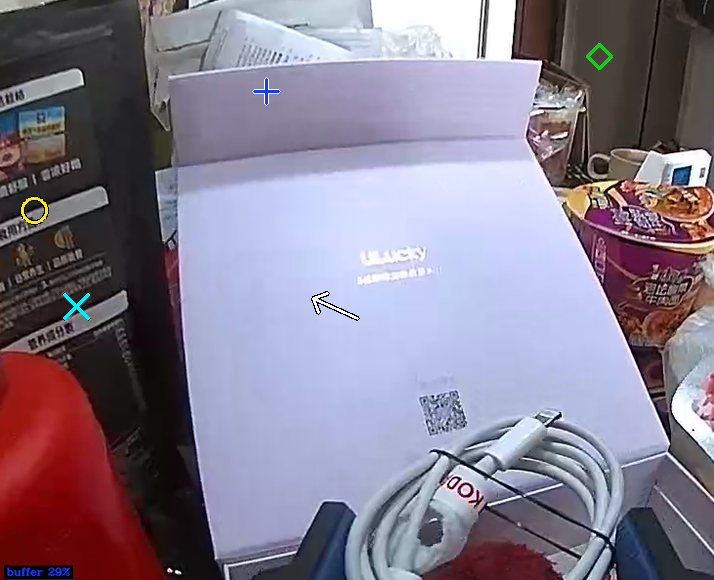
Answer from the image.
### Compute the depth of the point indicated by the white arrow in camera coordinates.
Roughly 29.5 centimeters.

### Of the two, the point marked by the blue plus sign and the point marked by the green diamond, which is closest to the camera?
The closer one is the point marked by the blue plus sign.

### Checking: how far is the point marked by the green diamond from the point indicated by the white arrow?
Around 338.0 centimeters.

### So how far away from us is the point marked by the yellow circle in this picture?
Looks like 23.1 centimeters.

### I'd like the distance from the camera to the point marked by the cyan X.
Estimated at 24.8 centimeters.

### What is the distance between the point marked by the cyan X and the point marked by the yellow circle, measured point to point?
Looks like 4.6 centimeters.

